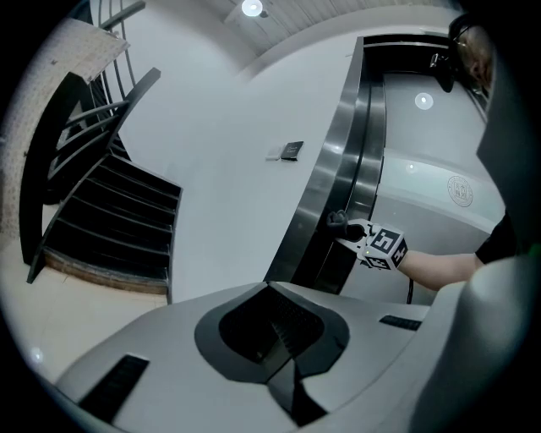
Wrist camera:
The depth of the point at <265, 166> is sixty-two centimetres.
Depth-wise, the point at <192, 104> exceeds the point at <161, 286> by eighty-one centimetres.
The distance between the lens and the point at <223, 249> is sixty-one centimetres.
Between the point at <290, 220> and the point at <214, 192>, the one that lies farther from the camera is the point at <214, 192>.
